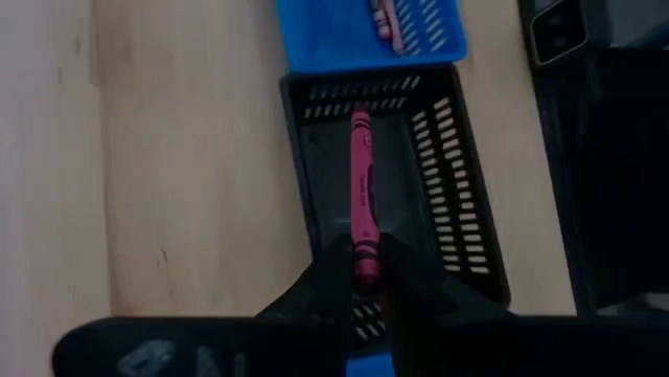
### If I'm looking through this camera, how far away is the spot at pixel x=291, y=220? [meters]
0.230

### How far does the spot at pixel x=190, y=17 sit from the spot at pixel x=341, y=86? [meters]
0.119

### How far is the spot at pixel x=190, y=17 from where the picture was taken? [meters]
0.229

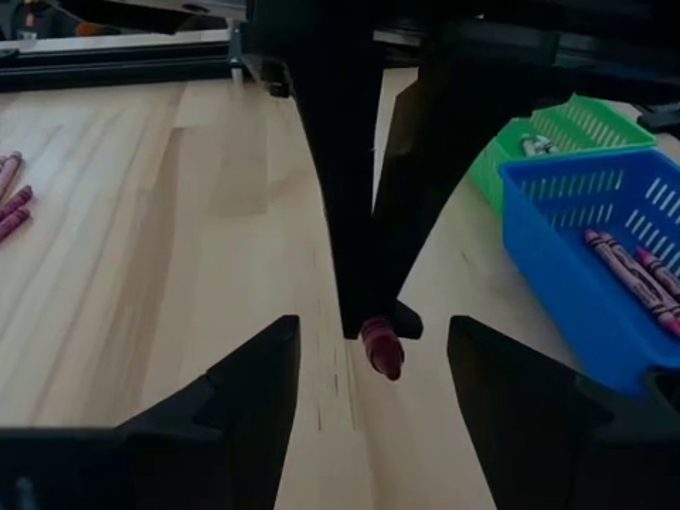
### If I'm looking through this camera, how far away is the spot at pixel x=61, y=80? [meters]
0.516

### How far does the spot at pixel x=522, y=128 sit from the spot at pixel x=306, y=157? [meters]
0.203

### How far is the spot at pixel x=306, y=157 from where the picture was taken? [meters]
0.405

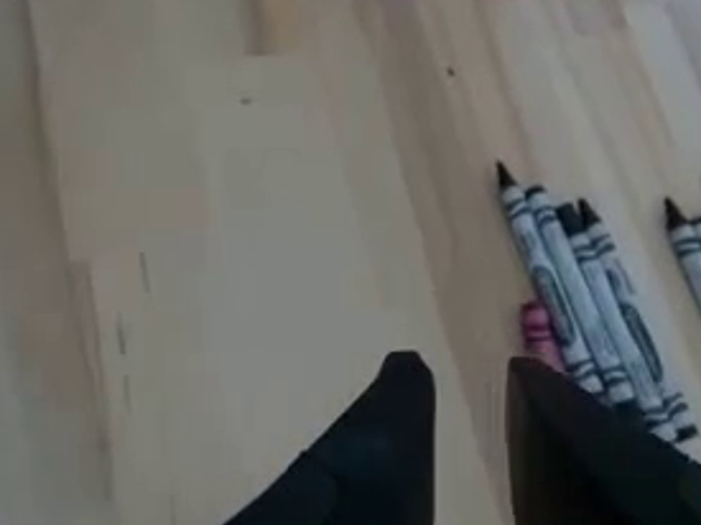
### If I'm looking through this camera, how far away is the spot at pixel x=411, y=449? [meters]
0.078

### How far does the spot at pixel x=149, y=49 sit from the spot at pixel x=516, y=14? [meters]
0.144

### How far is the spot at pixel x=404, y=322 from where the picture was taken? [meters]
0.276

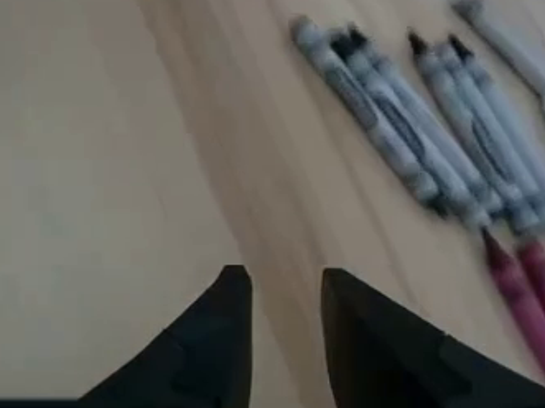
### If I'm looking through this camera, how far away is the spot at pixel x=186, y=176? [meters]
0.179

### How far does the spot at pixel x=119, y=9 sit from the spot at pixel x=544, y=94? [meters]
0.173

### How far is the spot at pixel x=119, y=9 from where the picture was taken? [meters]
0.192

